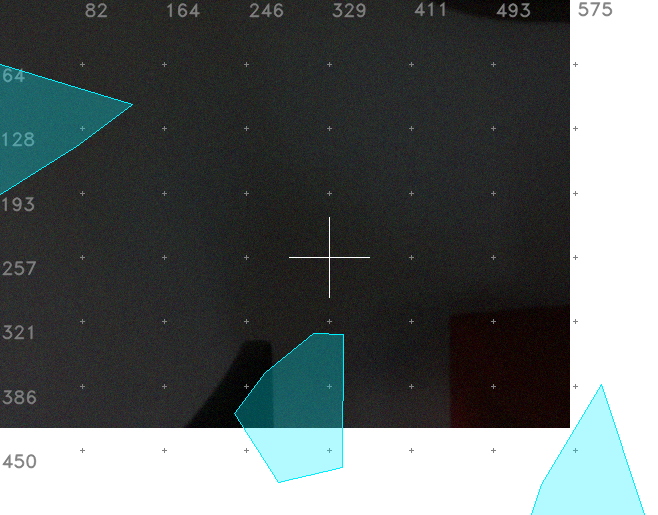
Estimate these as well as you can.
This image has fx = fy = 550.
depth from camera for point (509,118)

0.134m

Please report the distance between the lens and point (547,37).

0.132m

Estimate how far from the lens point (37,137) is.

0.122m

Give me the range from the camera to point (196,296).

0.130m

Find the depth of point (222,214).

0.129m

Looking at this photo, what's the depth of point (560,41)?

0.133m

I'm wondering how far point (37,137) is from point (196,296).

0.049m

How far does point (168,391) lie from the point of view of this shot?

0.132m

